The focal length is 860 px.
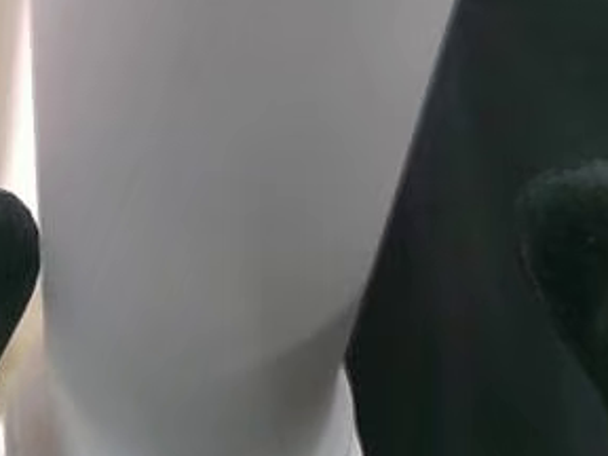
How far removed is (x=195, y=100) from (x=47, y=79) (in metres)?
0.018

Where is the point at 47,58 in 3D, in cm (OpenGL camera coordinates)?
(-2.3, 1.5, -7.5)

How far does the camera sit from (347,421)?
11.6cm

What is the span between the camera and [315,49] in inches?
2.56

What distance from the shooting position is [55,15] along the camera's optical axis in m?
0.070

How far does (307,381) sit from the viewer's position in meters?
0.097

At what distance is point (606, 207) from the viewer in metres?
0.091

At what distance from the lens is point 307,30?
6.4 cm

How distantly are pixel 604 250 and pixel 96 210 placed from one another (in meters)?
0.051

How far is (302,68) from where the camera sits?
0.217 ft

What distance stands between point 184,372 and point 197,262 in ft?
0.051

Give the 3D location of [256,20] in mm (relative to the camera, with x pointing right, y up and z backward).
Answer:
(-4, 16, -63)

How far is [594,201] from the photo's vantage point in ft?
0.306

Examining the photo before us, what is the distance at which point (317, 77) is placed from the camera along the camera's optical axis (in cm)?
6.7

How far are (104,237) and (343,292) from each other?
0.026 metres

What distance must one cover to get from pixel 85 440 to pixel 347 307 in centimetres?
3.5

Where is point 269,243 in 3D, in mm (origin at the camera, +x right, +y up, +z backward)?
(-3, -1, -79)
